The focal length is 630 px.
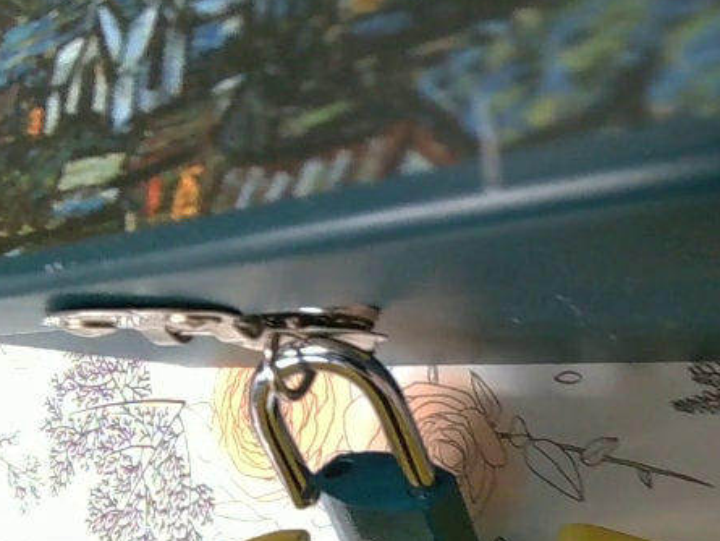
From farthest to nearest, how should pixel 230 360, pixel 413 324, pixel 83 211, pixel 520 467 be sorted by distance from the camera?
1. pixel 230 360
2. pixel 520 467
3. pixel 413 324
4. pixel 83 211

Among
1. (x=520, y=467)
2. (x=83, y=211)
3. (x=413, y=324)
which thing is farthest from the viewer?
(x=520, y=467)

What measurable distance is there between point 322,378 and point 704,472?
0.073 m

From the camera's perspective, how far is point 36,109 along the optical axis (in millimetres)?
59

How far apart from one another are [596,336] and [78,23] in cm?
6.0

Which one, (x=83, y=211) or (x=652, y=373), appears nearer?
(x=83, y=211)

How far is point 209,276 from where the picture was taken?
50 mm

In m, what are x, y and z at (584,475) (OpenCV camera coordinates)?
(0.035, 0.031, 0.092)

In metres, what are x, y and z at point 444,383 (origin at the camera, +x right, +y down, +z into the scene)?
(0.015, 0.020, 0.111)

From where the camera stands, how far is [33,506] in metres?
0.184

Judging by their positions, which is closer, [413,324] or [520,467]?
[413,324]

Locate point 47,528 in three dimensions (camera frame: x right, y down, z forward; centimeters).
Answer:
(-8.5, 7.1, 17.7)

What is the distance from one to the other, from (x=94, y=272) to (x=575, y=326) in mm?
47

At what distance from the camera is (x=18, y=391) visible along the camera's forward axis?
20.3cm

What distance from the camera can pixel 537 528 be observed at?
0.095m

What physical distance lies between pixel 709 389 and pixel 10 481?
19.4 centimetres

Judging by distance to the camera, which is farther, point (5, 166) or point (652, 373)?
point (652, 373)

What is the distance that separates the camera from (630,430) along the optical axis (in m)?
0.090

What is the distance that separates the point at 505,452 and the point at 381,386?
0.118ft

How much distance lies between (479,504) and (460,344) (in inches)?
1.29

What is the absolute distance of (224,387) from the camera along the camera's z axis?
147 millimetres

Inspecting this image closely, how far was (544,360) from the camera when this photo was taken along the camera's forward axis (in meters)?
0.095

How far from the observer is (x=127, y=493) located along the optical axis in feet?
0.524
